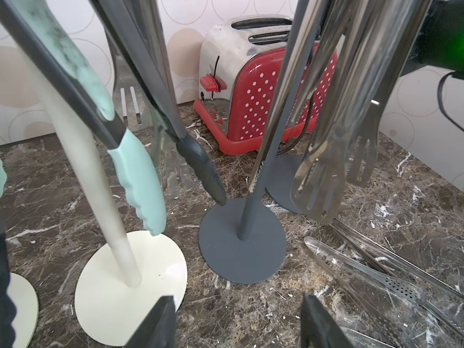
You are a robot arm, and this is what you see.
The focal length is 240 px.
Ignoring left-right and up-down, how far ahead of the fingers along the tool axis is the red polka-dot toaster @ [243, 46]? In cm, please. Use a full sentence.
For the fingertips to be even with the red polka-dot toaster, the arm must advance 39 centimetres.
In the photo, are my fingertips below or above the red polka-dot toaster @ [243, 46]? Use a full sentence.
The fingertips appear below the red polka-dot toaster @ [243, 46] in the photo.
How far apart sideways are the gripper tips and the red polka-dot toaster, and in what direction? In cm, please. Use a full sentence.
Measured left/right from the fingertips, the red polka-dot toaster sits 1 centimetre right.
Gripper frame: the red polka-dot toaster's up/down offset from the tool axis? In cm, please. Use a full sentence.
The up/down offset of the red polka-dot toaster from the tool axis, in the tool frame, is 8 centimetres up.
